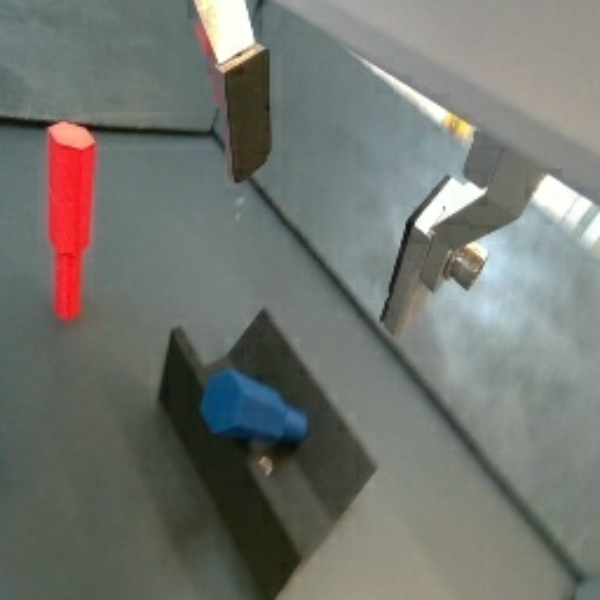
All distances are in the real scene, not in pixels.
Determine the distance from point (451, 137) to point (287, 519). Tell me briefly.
Somewhere around 39.3 centimeters.
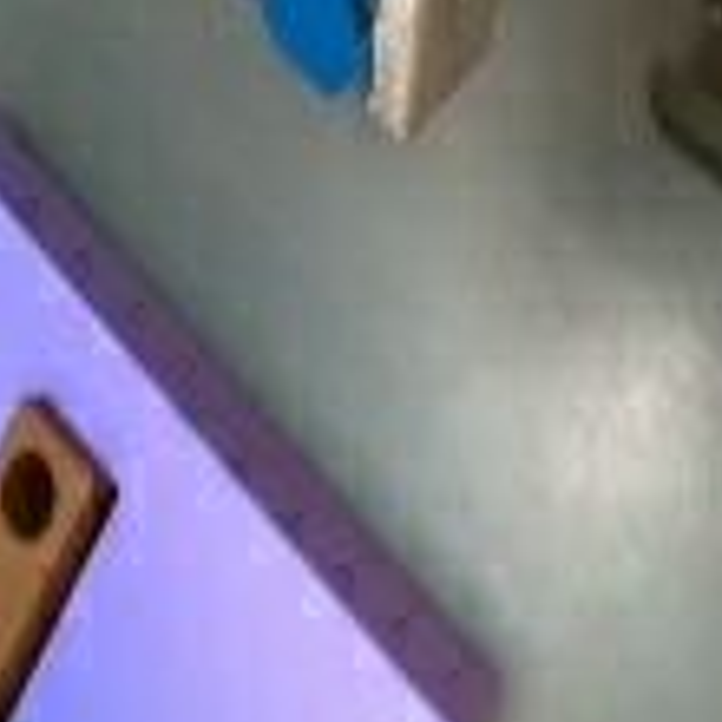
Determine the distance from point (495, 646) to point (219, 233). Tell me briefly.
Somewhere around 12.7 centimeters.
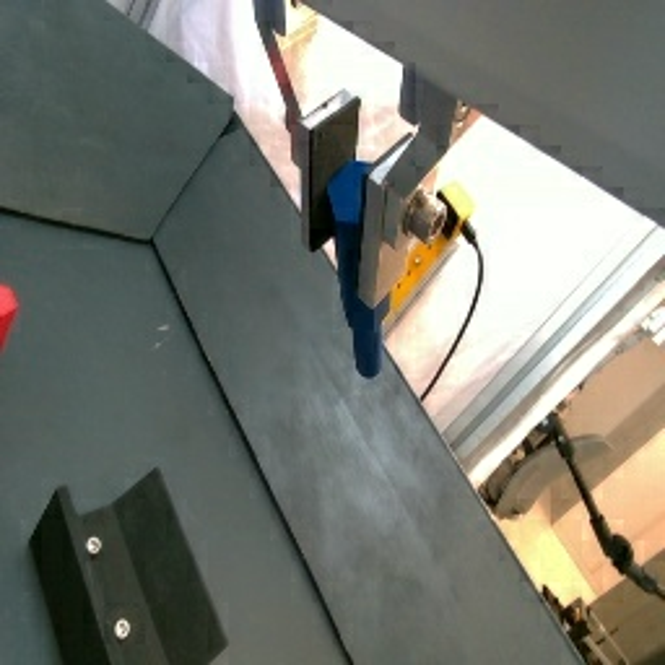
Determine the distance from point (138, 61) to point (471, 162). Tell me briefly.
Somewhere around 46.3 centimeters.
